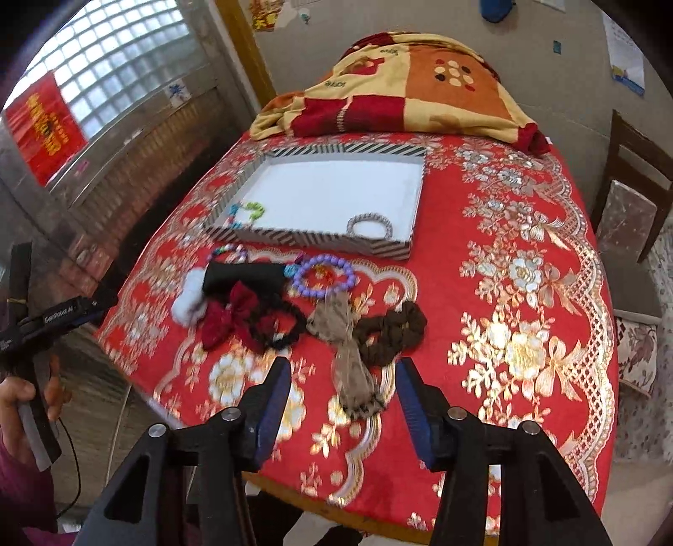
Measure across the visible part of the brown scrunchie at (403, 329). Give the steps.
Physical size ≈ 6.8 cm
Edges: (359, 347), (426, 321)
Size in pixels = sqrt((426 - 359)^2 + (347 - 321)^2) = 72 px
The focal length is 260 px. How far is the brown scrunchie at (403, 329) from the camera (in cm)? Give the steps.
Distance = focal length * physical size / size in pixels = 260 * 6.8 / 72 = 24.6 cm
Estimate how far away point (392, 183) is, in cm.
37.9
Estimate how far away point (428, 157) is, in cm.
40.6
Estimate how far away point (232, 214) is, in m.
0.420
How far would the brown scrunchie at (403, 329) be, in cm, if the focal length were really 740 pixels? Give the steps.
Distance = focal length * physical size / size in pixels = 740 * 6.8 / 72 = 69.9 cm
